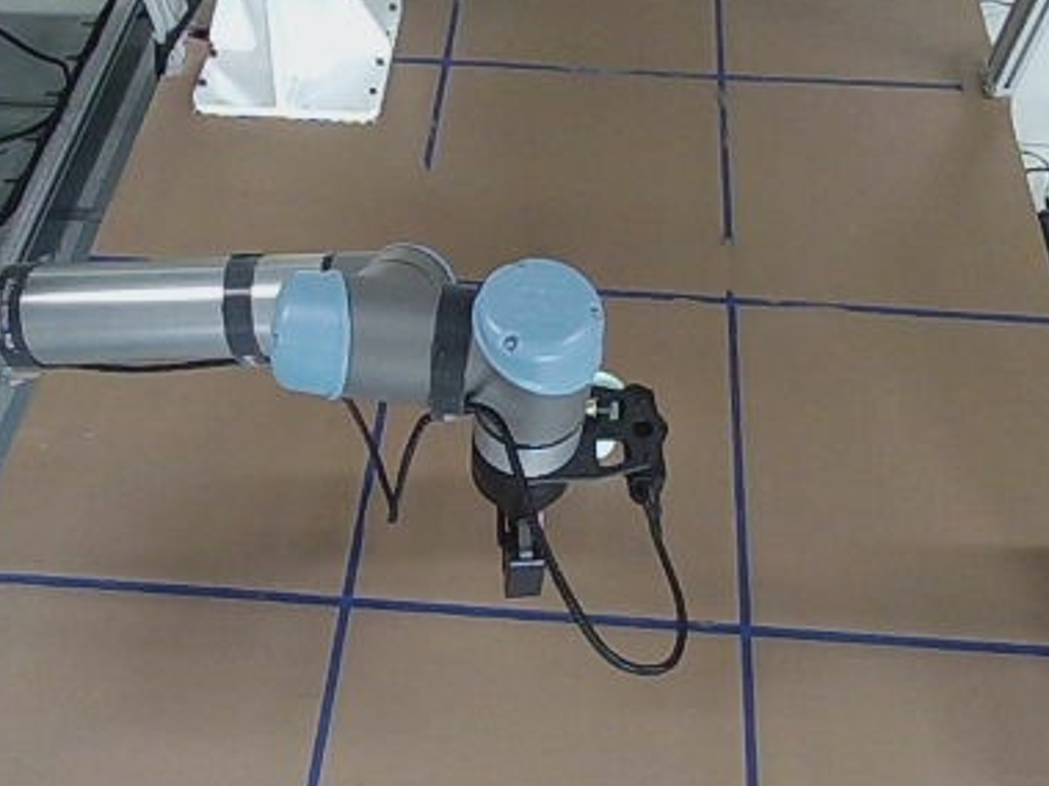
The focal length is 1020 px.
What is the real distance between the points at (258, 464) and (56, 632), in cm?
25.1
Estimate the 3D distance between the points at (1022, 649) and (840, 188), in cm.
61.0
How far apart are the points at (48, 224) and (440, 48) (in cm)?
130.5
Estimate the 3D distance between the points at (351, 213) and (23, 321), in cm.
63.1
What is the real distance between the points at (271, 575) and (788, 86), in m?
0.961
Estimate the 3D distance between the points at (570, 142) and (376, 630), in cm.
70.2
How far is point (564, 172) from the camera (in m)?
1.360
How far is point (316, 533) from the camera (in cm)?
106.9
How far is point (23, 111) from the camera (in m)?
2.449
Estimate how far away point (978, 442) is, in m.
1.130
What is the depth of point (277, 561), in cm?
104.6
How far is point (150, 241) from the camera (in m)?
1.289
